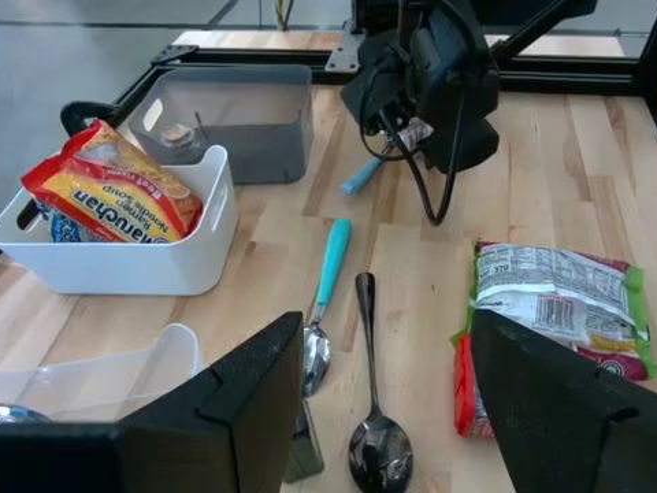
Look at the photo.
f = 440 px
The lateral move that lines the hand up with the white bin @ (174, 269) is 0.163m left.
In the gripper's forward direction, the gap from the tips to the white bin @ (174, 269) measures 0.263m.
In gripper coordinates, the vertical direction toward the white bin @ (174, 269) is down.
